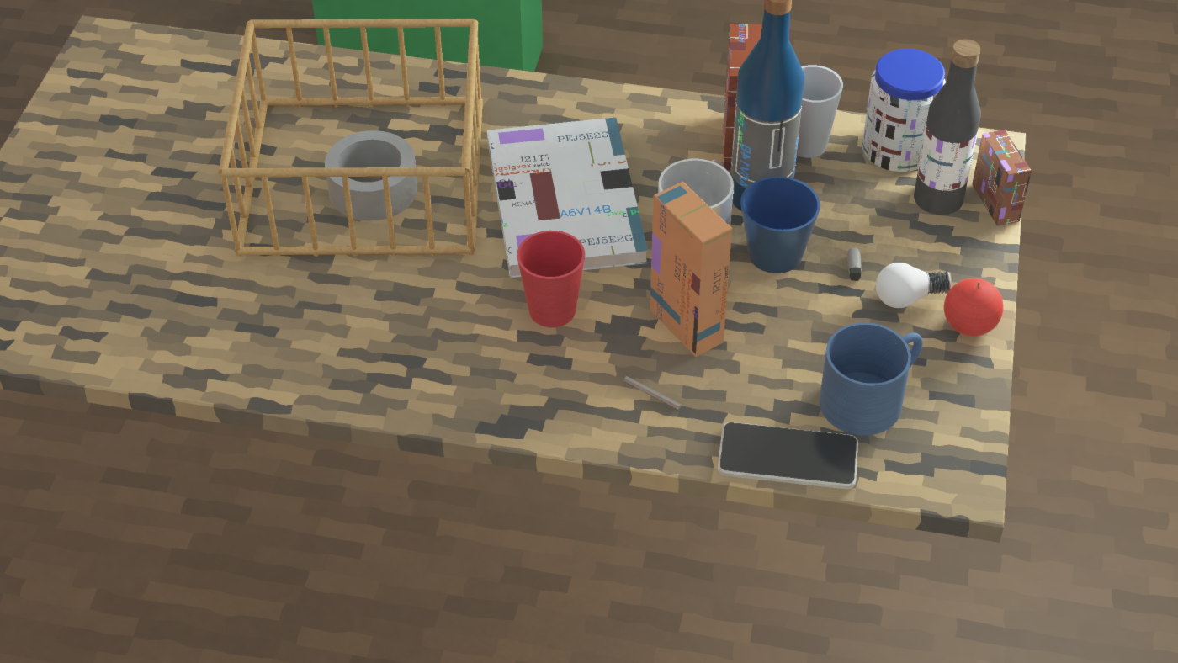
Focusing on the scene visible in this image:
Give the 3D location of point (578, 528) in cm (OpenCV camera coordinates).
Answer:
(-1.6, 30.8, 288.7)

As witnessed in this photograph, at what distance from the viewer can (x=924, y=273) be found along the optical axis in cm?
210.2

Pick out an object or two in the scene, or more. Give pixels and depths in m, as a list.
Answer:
- box [689, 267]: 1.987 m
- plug [854, 264]: 2.145 m

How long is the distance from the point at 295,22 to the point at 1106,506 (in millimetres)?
1492

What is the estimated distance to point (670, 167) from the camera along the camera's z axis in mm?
2121

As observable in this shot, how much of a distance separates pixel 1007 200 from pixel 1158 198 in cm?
132.7

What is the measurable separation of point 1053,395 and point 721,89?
93.1 cm

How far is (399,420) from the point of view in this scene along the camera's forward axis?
2.010 metres

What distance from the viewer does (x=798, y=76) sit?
2091mm

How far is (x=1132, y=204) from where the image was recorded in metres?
3.373

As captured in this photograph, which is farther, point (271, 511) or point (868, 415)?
point (271, 511)

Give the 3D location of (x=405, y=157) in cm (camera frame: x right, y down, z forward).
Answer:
(-22.0, -20.8, 222.2)

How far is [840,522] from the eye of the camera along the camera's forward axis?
289.4cm

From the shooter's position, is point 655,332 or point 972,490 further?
point 655,332

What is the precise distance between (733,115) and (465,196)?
0.345 metres

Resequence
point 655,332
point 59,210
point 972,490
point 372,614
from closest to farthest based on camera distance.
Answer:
point 972,490
point 655,332
point 59,210
point 372,614

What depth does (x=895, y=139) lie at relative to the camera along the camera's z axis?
2229mm

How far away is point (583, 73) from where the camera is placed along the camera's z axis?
362.6 centimetres
